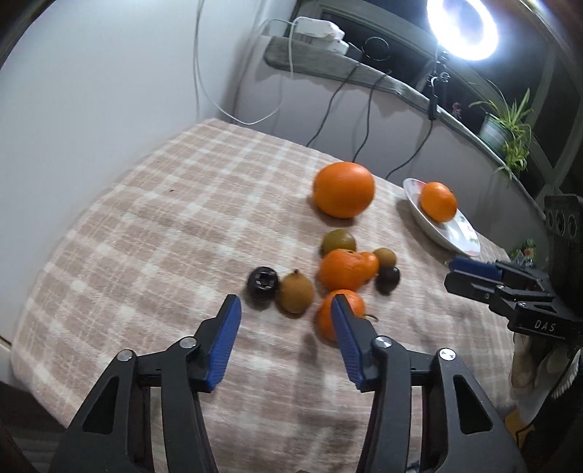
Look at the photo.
The small dark round fruit at (262, 283) is roughly 0.8 inches across.
The large speckled orange at (343, 191) lies at roughly 8.6 inches from the camera.
The Euclidean distance from the large speckled orange at (343, 191) to the small dark round fruit at (262, 283) measures 5.2 inches.
The estimated depth of the small dark round fruit at (262, 283) from the camera is 5.7 inches.
